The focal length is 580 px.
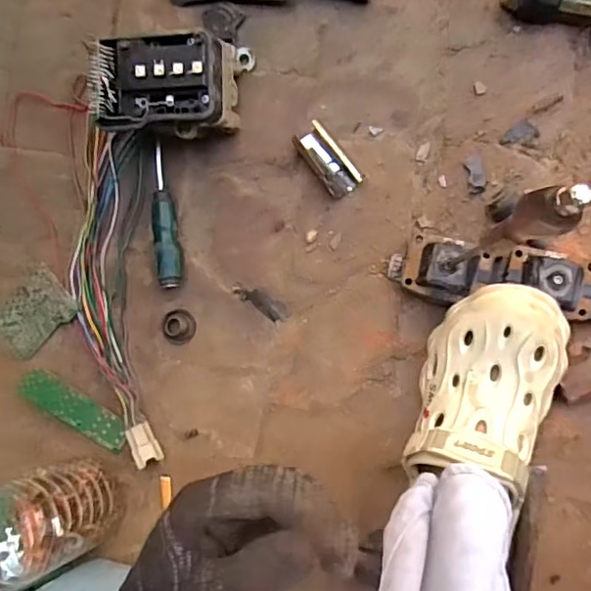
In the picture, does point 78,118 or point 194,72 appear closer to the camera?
point 194,72

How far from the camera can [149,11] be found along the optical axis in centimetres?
62.9

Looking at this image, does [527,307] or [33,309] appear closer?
[527,307]

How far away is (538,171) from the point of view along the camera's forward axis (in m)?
0.549

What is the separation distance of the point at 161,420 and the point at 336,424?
18.8 cm

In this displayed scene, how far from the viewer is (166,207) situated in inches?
23.61

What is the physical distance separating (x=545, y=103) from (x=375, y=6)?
0.190 m

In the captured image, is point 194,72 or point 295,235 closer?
point 194,72

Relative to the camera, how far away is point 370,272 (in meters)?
0.578

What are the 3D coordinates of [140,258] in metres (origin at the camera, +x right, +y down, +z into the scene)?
(-0.165, -0.039, 0.618)

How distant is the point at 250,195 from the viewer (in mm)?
603

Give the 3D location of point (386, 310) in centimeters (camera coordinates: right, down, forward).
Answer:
(9.0, 1.5, 57.5)

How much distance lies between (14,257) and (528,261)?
1.764 feet

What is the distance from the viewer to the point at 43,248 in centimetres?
64.5

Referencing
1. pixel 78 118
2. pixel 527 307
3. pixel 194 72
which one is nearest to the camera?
pixel 527 307

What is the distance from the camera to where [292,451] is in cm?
59.1

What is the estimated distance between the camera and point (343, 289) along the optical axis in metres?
0.584

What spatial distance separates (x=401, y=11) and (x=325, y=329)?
321 mm

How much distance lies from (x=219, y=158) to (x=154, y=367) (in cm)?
23.2

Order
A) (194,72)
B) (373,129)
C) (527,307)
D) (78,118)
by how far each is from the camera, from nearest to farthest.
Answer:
(527,307) < (194,72) < (373,129) < (78,118)

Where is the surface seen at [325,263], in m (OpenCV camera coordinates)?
(0.030, -0.032, 0.586)

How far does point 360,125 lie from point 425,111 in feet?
0.210

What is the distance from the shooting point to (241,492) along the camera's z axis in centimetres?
27.9
